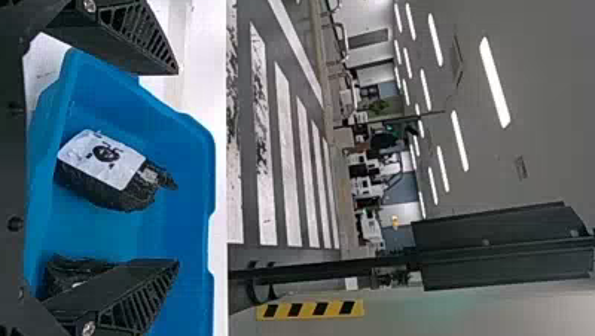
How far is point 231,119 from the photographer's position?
2.539m

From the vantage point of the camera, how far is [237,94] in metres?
2.722

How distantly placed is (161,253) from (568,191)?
3817 mm

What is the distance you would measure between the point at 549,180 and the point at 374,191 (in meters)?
6.751

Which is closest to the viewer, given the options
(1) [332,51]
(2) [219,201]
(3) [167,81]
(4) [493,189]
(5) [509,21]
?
(3) [167,81]

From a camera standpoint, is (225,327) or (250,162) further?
(250,162)

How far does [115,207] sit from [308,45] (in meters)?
6.860

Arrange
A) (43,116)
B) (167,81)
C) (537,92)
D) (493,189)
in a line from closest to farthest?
(43,116) → (167,81) → (537,92) → (493,189)

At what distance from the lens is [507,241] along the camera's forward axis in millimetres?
1470

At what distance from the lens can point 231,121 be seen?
253.7 cm

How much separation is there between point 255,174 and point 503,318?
2.035m

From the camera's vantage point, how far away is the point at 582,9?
2.598m

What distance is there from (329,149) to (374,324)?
5264mm

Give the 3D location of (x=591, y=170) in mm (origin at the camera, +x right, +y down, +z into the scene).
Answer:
(2485, 19, 2720)

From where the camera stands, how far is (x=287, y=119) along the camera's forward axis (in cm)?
417.6

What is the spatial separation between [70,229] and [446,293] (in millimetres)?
2331

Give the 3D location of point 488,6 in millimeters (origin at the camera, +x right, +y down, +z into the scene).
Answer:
(2532, -2143, 4232)

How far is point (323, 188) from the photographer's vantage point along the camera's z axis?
5817 millimetres

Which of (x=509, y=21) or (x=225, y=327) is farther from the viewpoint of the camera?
(x=509, y=21)

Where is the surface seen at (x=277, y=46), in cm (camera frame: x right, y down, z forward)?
(-26.6, -159.9, 423.3)

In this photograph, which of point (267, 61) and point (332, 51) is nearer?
point (267, 61)

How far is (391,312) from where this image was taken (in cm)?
216.0

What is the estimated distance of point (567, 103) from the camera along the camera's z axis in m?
2.905
